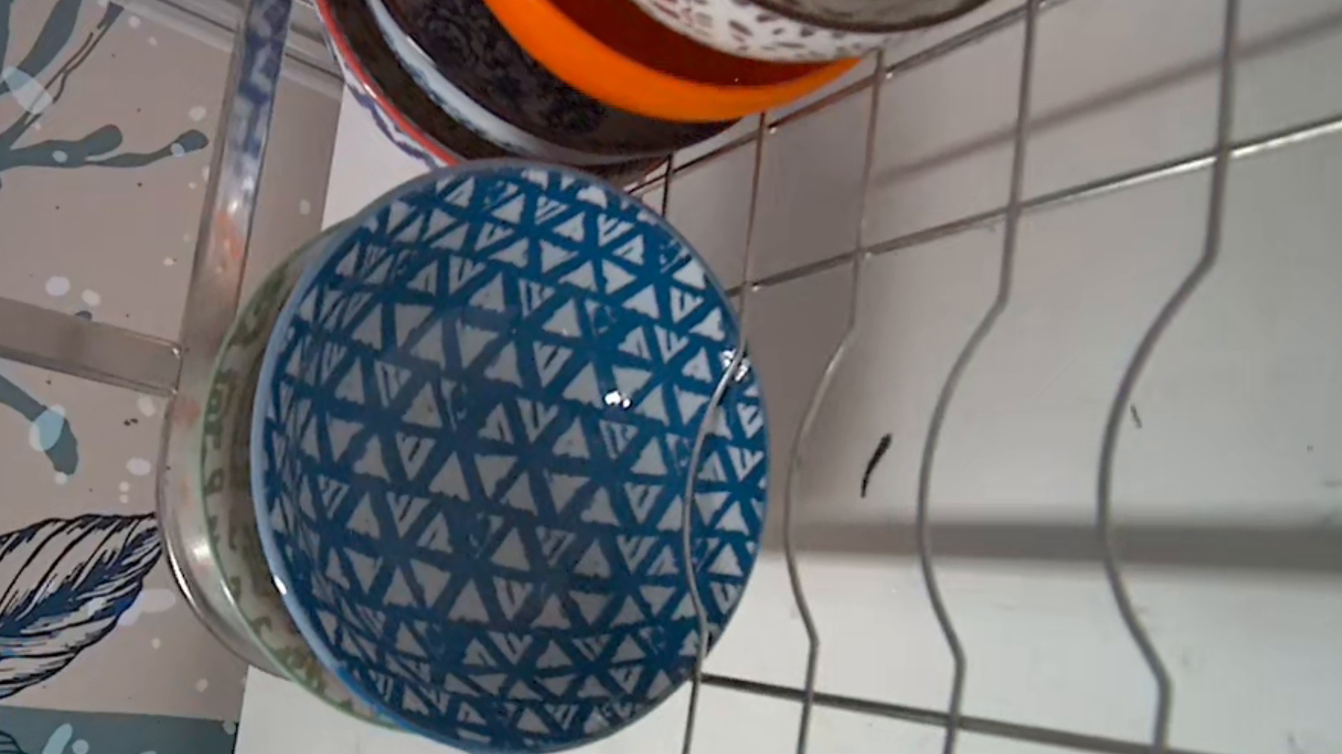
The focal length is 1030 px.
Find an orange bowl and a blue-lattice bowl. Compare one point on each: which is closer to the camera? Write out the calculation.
Orange bowl: at (591, 35), depth ≈ 19.1 cm
Blue-lattice bowl: at (509, 386), depth ≈ 25.5 cm
Comparison: 19.1 < 25.5
Closer to the camera: orange bowl
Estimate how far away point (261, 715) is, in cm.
63.6
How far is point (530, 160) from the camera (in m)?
0.234
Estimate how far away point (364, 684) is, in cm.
20.0
